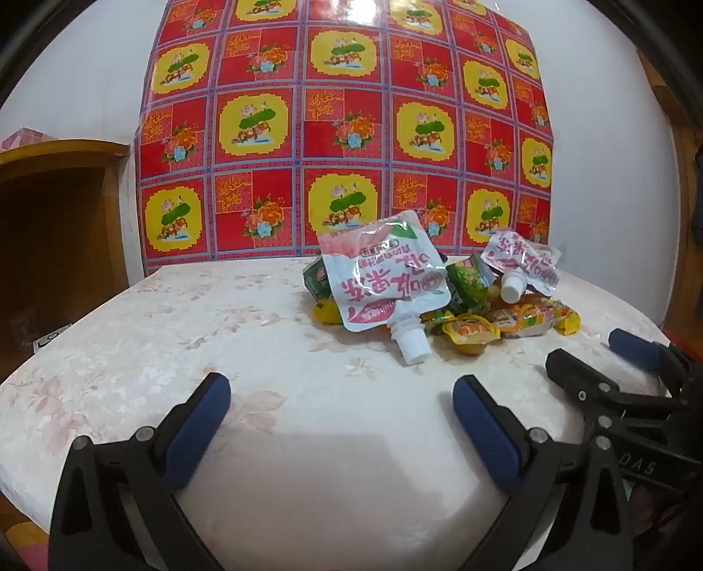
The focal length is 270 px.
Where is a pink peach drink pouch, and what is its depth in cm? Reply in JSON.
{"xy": [384, 268], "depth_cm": 15.5}
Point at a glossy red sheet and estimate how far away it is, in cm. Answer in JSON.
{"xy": [291, 121], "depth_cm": 35.6}
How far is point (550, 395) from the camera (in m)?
0.101
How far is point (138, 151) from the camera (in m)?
0.319
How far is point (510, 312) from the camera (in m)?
0.160
